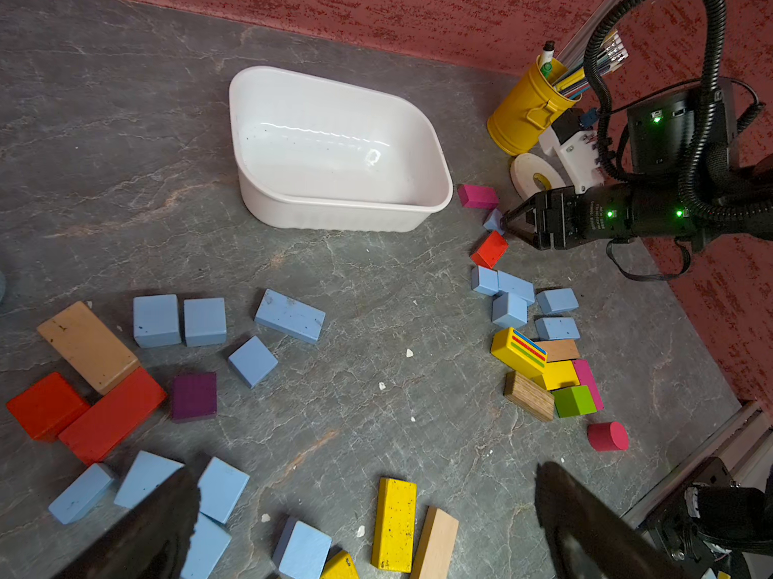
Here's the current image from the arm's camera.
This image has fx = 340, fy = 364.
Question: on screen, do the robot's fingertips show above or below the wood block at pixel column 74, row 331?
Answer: In the image, the robot's fingertips are below the wood block at pixel column 74, row 331.

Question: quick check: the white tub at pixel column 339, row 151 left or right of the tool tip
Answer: Should be left.

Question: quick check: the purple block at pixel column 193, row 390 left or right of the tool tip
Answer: Should be left.

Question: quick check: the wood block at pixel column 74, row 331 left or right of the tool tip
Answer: Should be left.

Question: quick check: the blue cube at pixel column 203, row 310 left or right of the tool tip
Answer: Should be left.

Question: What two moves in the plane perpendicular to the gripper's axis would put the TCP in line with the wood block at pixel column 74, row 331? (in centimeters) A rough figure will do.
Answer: Go 20 cm left and 5 cm down.

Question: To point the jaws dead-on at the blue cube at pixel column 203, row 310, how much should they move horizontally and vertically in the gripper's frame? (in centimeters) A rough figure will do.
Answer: You'd move 13 cm left and 5 cm down.

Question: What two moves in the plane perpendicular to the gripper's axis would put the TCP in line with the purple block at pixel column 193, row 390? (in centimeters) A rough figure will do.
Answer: You'd move 13 cm left and 9 cm down.

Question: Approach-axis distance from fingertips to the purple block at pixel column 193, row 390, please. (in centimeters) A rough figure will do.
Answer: I'd say 13 cm.

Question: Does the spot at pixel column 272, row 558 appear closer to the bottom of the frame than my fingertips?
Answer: Yes.

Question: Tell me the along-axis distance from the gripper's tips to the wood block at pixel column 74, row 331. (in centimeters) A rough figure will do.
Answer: 14 cm in the pointing direction.

